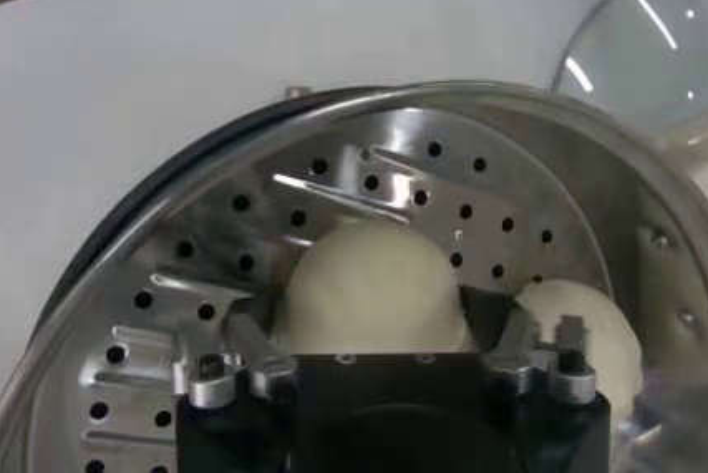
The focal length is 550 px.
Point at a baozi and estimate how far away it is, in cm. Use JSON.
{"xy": [372, 292], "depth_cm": 22.7}
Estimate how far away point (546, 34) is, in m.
0.439
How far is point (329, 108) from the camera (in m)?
0.175
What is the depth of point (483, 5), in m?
0.418
